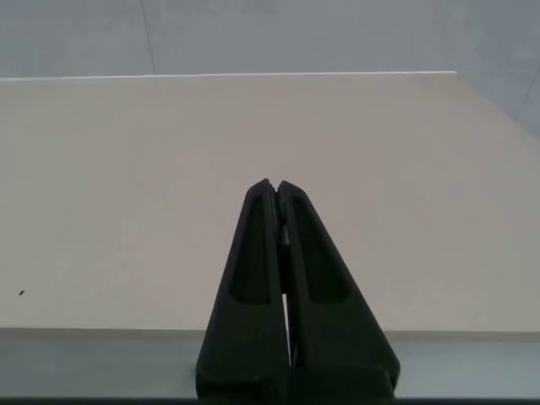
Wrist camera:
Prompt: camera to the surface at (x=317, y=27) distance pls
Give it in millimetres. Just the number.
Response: 709

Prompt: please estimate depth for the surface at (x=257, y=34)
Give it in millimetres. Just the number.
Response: 708

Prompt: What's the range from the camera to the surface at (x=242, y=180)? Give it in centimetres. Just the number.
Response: 43.8

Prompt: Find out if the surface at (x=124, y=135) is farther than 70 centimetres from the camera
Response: nope

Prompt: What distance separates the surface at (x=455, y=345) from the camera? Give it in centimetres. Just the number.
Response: 33.2

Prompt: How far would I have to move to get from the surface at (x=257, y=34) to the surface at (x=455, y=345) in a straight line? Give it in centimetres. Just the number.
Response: 61.7

